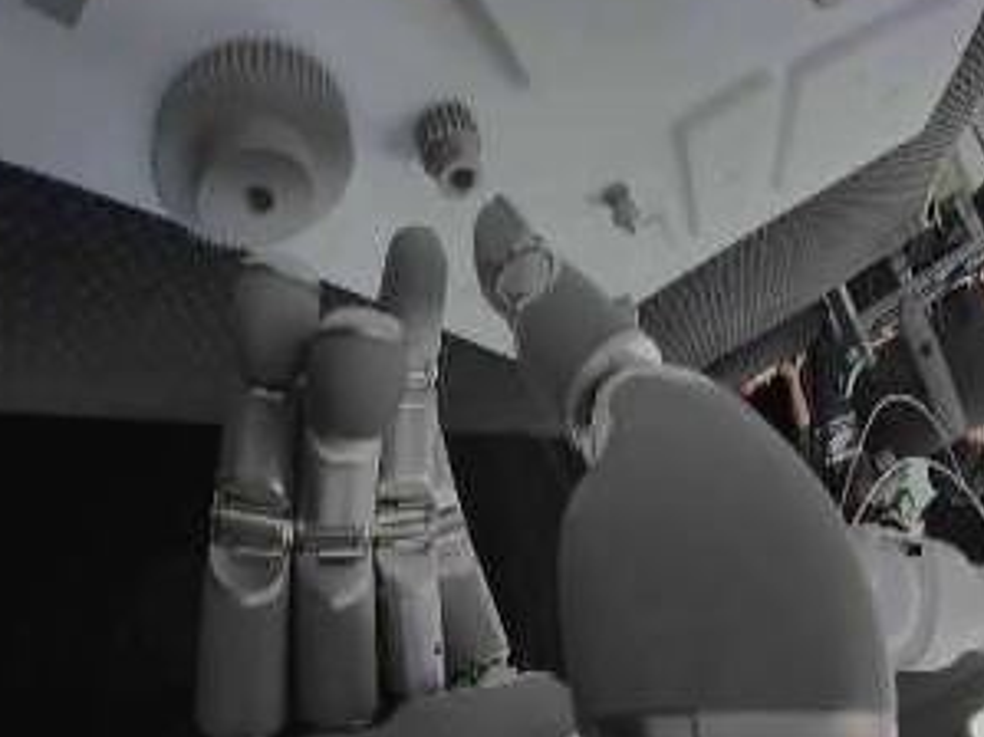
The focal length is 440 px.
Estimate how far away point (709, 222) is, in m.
0.266
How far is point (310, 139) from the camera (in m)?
0.107
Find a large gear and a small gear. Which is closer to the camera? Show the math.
Large gear: at (251, 136), depth ≈ 9.4 cm
Small gear: at (449, 143), depth ≈ 13.5 cm
Comparison: 9.4 < 13.5
Answer: large gear
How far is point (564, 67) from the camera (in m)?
0.125
